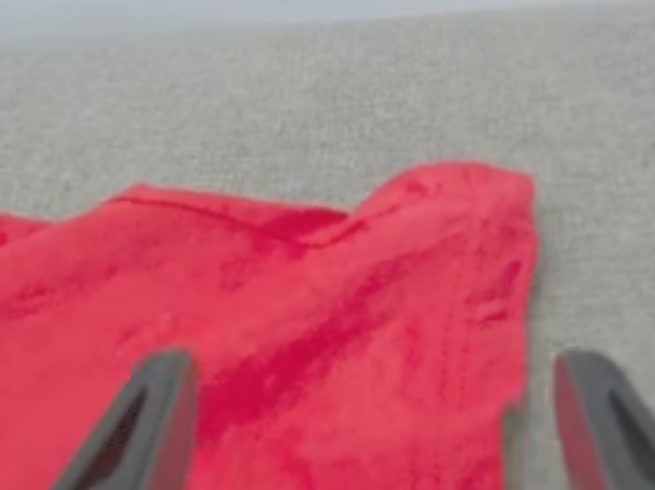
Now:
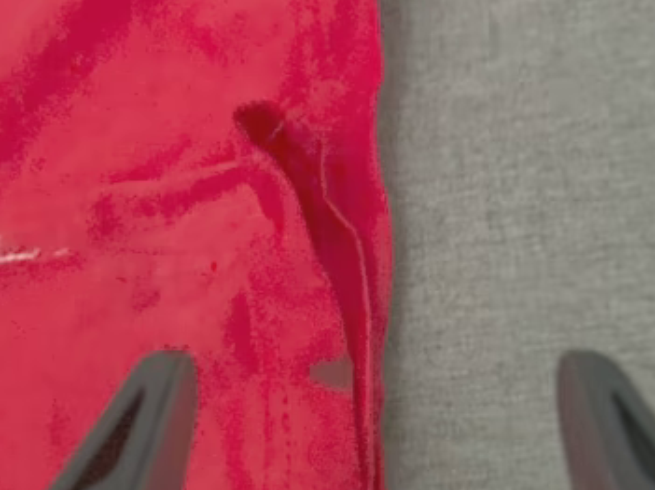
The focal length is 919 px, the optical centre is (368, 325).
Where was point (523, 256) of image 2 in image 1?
out of view
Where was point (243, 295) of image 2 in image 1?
out of view
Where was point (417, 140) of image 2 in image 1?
out of view
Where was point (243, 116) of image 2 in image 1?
out of view
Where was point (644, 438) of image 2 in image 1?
on the gripper
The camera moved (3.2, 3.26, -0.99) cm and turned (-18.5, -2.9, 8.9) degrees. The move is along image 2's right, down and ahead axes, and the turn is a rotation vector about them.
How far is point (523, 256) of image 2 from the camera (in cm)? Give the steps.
Same point in image 1: out of view, so can't triangulate
Estimated depth ≈ 16.8 cm
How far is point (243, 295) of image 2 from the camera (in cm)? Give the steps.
Same point in image 1: out of view, so can't triangulate
Estimated depth ≈ 17.3 cm
